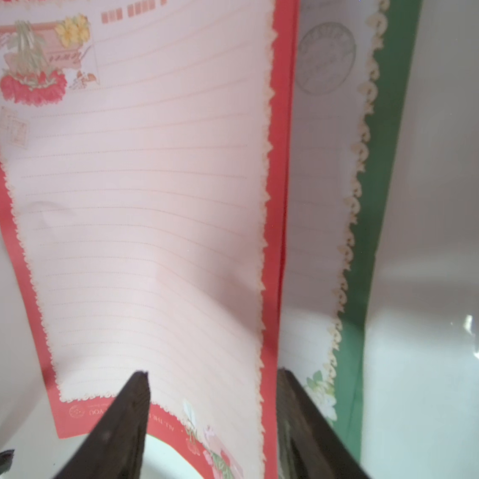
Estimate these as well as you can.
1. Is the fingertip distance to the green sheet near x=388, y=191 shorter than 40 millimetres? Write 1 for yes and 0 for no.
0
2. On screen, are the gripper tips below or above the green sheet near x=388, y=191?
below
